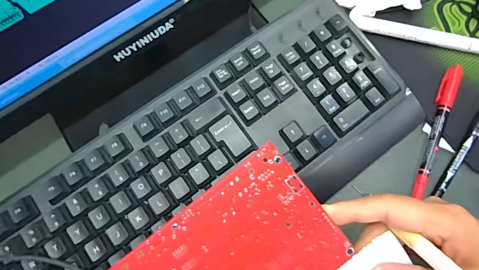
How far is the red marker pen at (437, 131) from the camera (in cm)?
30.9
